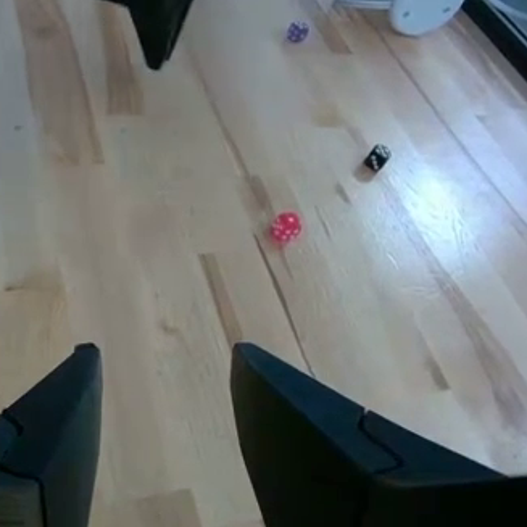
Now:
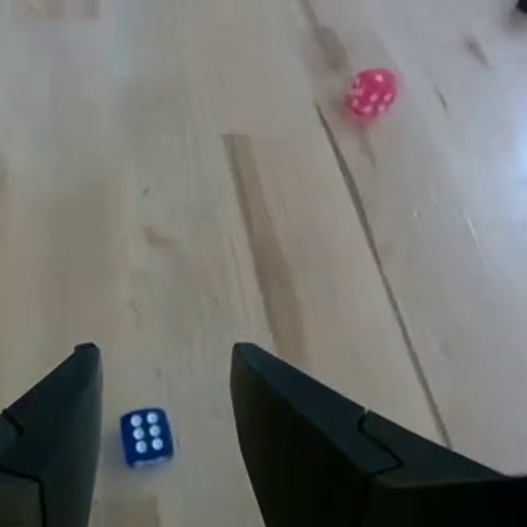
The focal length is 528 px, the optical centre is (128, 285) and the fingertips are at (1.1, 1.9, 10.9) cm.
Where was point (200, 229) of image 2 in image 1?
[193, 321]
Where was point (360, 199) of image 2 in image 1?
[284, 298]
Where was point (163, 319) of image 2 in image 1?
[179, 383]
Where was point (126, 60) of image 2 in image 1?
[128, 198]
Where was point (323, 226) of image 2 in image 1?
[265, 317]
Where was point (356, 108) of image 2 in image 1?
[278, 236]
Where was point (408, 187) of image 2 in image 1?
[311, 289]
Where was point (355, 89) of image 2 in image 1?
[276, 224]
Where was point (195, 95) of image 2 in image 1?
[178, 225]
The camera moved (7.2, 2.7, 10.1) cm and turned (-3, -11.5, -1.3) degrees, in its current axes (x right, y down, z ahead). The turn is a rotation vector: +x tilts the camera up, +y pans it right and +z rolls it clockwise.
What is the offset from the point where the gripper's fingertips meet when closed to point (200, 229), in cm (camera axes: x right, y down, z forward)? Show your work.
In image 1: (193, 321)
Lens distortion: small
Corrected for the turn = (193, 321) rotated by (3, 11.5, 1.3) degrees = (304, 297)
Disparity in x = 304 - 200 = 104 px
Pixels from centre = 304 - 128 = 176 px
Depth = (focal length × move right - pixels from centre × move ahead) / disparity = (528 × 7.2 - 176 × 10.1) / 104 = (3801.6 - 1777.6) / 104 = 2024 / 104 = 19.5 cm
Right of the camera = (x - centre x) × depth / focal length = (200 - 128) × 19.5 / 528 = 2.7 cm
Down from the camera = (y - centre y) × depth / focal length = (229 - 285) × 19.5 / 528 = -2.1 cm
From the fingertips = (right, down, depth) - fingertips = (2.7, -2.1, 19.5) - (1.1, 1.9, 10.9) = (1.6, -4.0, 8.6) cm
Is that point where the fingertips would close? no
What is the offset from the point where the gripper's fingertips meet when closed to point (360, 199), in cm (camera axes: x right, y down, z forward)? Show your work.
In image 1: (284, 298)
Lens distortion: small
Corrected for the turn = (284, 298) rotated by (3, 11.5, 1.3) degrees = (408, 275)
Disparity in y = 275 - 199 = 76 px
Pixels from centre = 275 - 285 = -10 px
Depth = (focal length × move down - pixels from centre × move ahead) / disparity = (528 × 2.7 - (-10) × 10.1) / 76 = (1425.6 - (-101)) / 76 = 1526.6 / 76 = 20.1 cm
Right of the camera = (x - centre x) × depth / focal length = (360 - 128) × 20.1 / 528 = 8.8 cm
Down from the camera = (y - centre y) × depth / focal length = (199 - 285) × 20.1 / 528 = -3.3 cm
From the fingertips = (right, down, depth) - fingertips = (8.8, -3.3, 20.1) - (1.1, 1.9, 10.9) = (7.7, -5.2, 9.2) cm
Is that point where the fingertips would close? no
